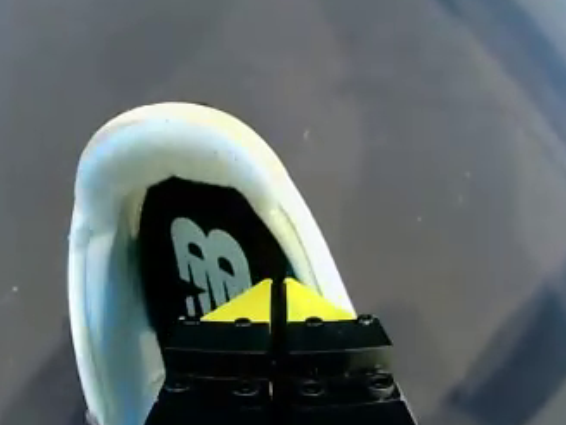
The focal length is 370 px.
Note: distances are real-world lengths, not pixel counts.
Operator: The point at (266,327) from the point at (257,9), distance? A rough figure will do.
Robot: about 8 inches
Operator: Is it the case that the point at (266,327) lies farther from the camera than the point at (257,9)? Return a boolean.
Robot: false
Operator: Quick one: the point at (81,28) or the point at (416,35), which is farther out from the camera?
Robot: the point at (416,35)
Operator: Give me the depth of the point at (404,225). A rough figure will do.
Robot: about 8 inches
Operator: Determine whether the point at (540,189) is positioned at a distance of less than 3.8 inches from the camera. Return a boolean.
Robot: false
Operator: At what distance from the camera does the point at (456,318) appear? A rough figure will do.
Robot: about 8 inches
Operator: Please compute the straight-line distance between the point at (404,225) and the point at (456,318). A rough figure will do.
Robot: about 3 inches
